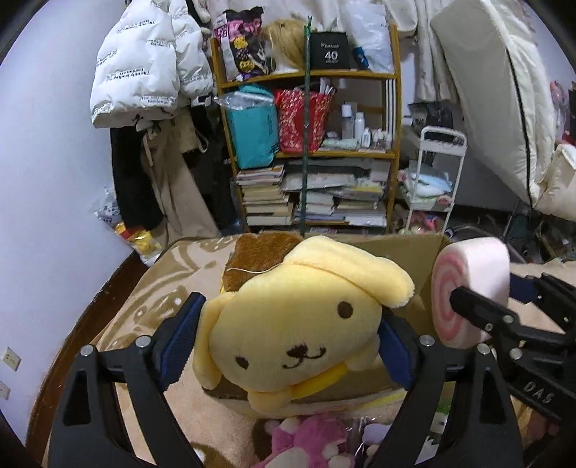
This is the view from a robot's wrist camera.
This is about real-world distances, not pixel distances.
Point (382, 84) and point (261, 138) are 62.8 centimetres apart.
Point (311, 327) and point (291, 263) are 2.8 centimetres apart.
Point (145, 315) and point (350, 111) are 92.3 centimetres apart.
